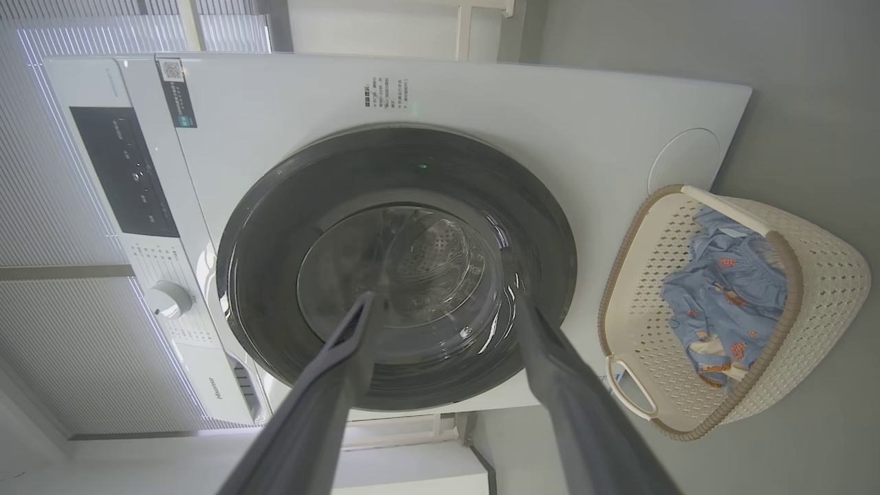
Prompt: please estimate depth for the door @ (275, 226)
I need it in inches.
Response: Close to 14.9 inches.

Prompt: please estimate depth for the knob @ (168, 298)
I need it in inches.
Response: Close to 17.1 inches.

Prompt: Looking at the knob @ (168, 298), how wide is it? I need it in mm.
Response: 54 millimetres or so.

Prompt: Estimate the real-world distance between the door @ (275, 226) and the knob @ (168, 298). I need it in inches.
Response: It comes to 7.9 inches.

